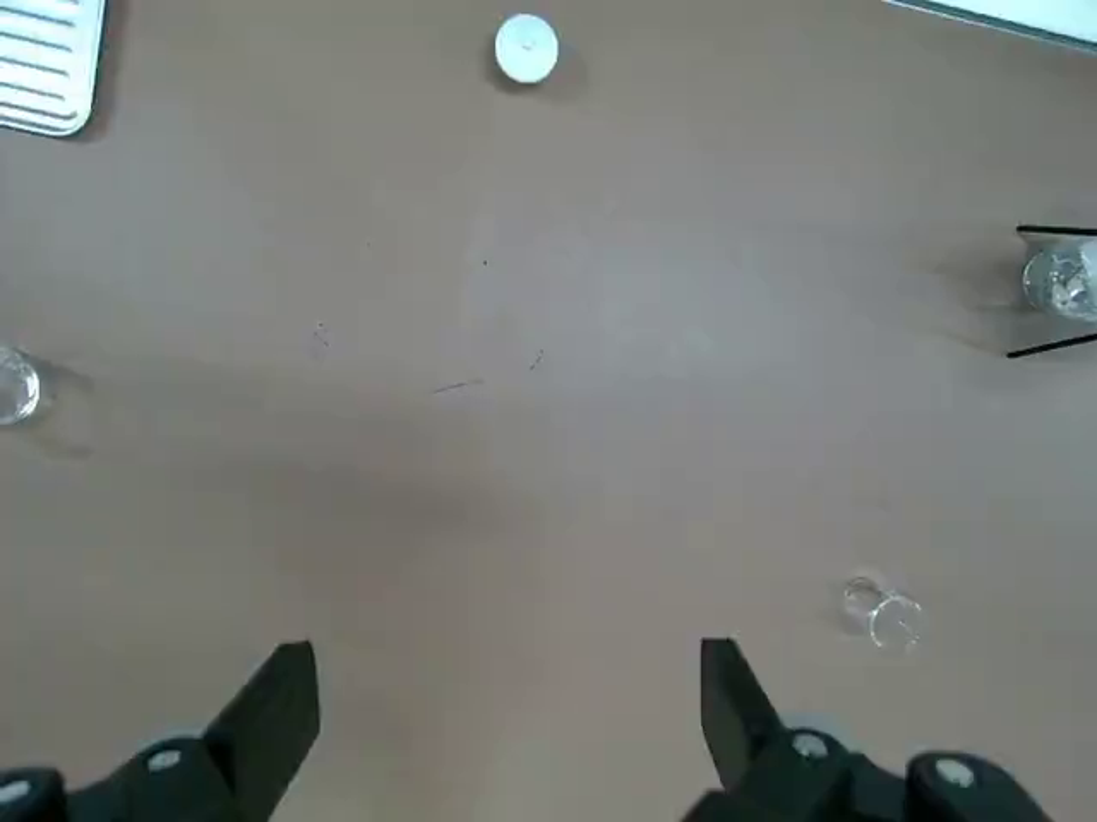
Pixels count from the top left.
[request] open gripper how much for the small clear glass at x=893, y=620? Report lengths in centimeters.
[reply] Probably around 5.1 centimeters.
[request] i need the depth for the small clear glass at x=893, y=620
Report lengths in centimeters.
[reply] Maybe 63.9 centimeters.
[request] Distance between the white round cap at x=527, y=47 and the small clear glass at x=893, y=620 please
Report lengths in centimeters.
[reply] The distance is about 62.1 centimeters.
